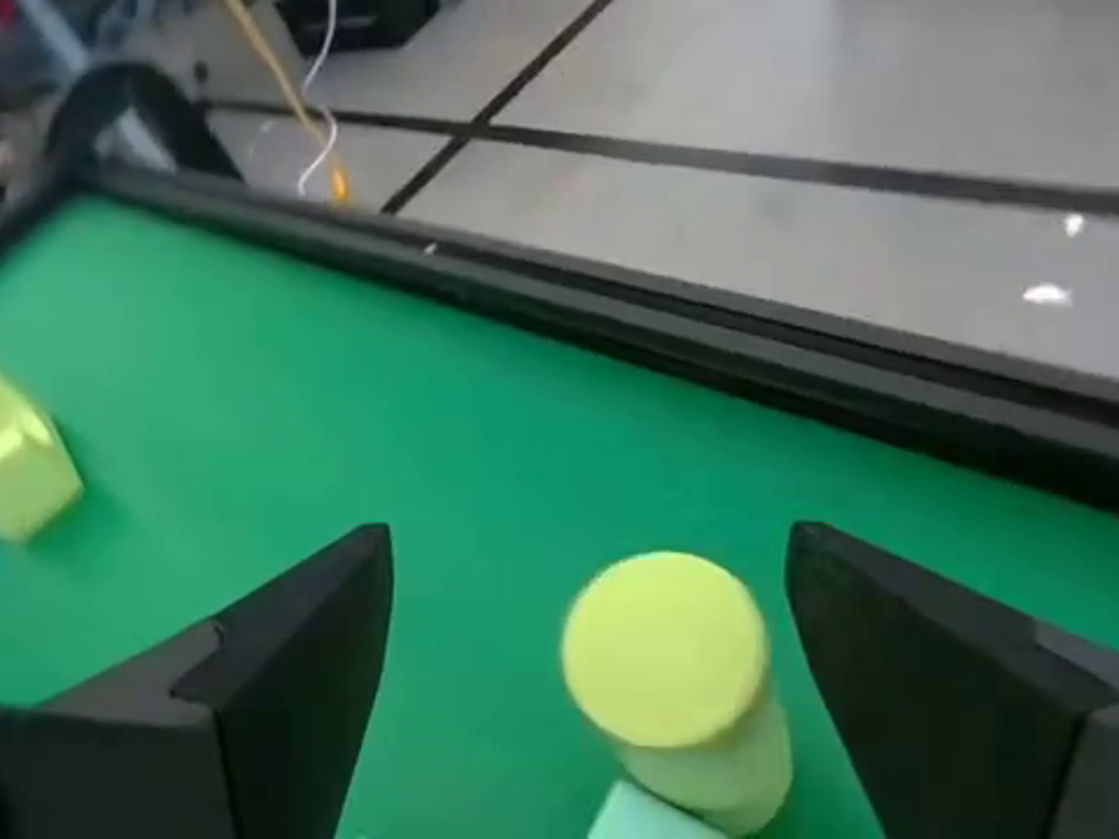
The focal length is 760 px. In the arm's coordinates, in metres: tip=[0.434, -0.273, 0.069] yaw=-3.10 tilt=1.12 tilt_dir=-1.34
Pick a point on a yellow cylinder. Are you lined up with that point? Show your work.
Yellow cylinder: pixel (665, 665)
Spot straight below the gripper: (610, 594)
Gap right in the image ≈ 0.007 m
Gap up in the image ≈ -0.012 m
Image right, in the arm's axes = (cos(yaw), sin(yaw)) = (cos(-3.10), sin(-3.10)) = (-0.999, -0.042)
Image up, in the arm's axes = (-sin(yaw), cos(yaw)) = (0.042, -0.999)
Move = gap right × image right + gap up × image up = 0.007 × (-0.999, -0.042) + (-0.012) × (0.042, -0.999) = (-0.007, 0.012) m
Target = tip + move = (0.434, -0.273) + (-0.007, 0.012) = (0.427, -0.261) m
Distance to move = √((-0.007)² + 0.012²) = 0.014 m
Lined up (within 0.02 m)? 0.014 < 0.02, so yes
